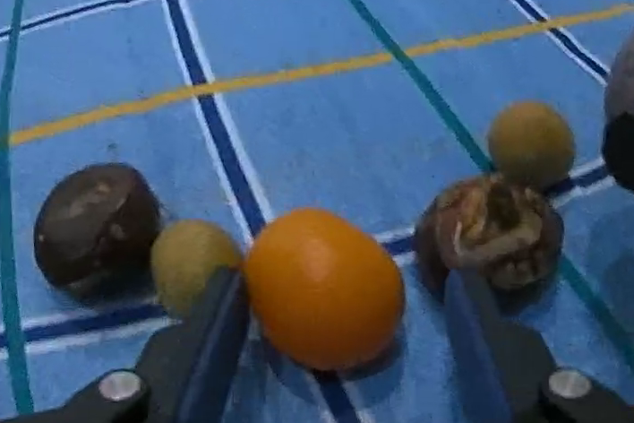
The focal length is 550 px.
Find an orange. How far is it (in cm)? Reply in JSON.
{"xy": [325, 291], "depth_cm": 10.9}
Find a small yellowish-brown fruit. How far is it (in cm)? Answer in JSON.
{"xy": [185, 255], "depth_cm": 12.4}
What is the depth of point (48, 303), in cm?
13.2
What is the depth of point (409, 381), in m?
0.126
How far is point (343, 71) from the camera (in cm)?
20.5
